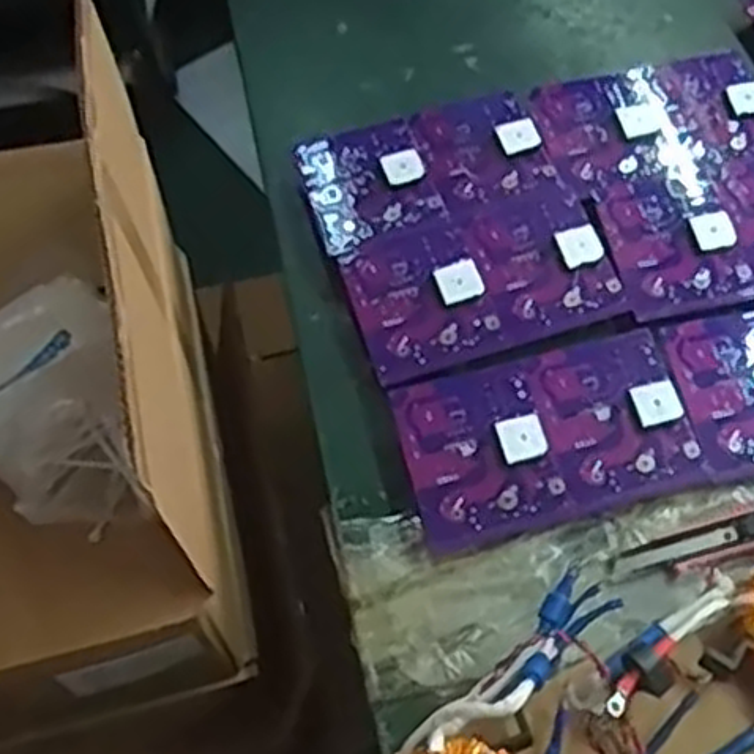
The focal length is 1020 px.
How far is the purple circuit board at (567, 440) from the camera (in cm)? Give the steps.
Edges: (414, 494), (689, 419)
Physical size ≈ 20.1 cm
Size in pixels = √((689 − 414)² + (494 − 419)²) = 285 px
Depth = focal length × physical size ÷ size in pixels = 1020 × 20.1 ÷ 285 = 71.9 cm
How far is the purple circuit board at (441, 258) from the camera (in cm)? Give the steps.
Edges: (339, 272), (579, 197)
Physical size ≈ 20.2 cm
Size in pixels = √((579 − 339)² + (272 − 197)²) = 251 px
Depth = focal length × physical size ÷ size in pixels = 1020 × 20.2 ÷ 251 = 82.1 cm
